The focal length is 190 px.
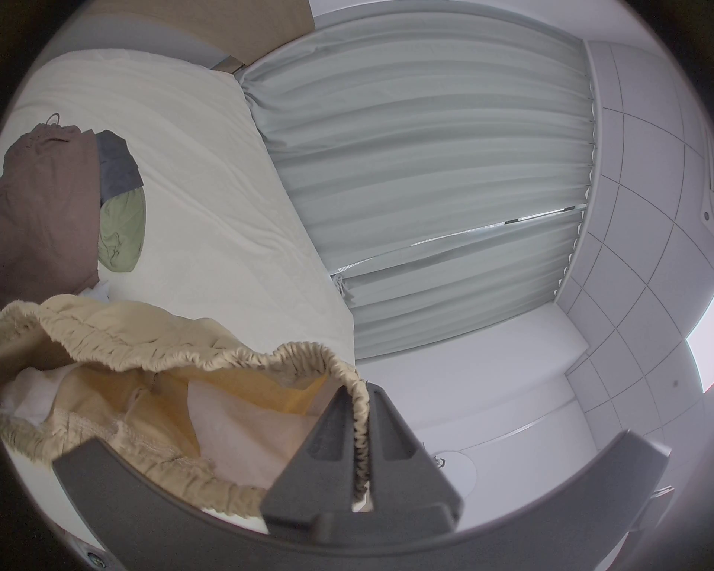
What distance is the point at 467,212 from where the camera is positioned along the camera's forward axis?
1181 mm

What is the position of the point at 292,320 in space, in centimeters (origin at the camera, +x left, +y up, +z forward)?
(25.8, -13.7, 74.8)

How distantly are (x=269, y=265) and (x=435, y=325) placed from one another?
1741 mm

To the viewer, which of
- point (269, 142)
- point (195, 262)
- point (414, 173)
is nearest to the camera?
point (195, 262)

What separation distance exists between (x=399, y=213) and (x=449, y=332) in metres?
1.51

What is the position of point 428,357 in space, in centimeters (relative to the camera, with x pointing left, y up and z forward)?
(-83.6, -84.3, 210.9)

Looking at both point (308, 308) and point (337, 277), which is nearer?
point (308, 308)

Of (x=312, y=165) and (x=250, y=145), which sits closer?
(x=250, y=145)

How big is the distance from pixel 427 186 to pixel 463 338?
5.918ft

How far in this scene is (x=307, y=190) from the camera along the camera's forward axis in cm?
107.5

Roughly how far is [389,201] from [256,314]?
3.237 feet

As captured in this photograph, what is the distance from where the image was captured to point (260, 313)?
1.853 ft

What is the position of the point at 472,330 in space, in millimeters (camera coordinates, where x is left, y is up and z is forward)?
(-1360, -526, 2036)

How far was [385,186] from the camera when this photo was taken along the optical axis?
1067 mm

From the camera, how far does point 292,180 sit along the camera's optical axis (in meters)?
1.02

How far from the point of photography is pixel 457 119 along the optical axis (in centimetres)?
79.5

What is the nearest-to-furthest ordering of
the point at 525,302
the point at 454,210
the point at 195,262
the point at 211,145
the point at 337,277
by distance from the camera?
1. the point at 195,262
2. the point at 211,145
3. the point at 454,210
4. the point at 337,277
5. the point at 525,302

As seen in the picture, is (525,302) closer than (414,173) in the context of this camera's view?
No

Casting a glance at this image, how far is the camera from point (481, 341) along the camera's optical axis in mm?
2004

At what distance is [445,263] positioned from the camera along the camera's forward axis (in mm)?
1408

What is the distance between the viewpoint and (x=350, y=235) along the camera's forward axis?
1279mm

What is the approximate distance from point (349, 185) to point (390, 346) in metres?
1.68

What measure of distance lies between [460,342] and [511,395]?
0.92 meters
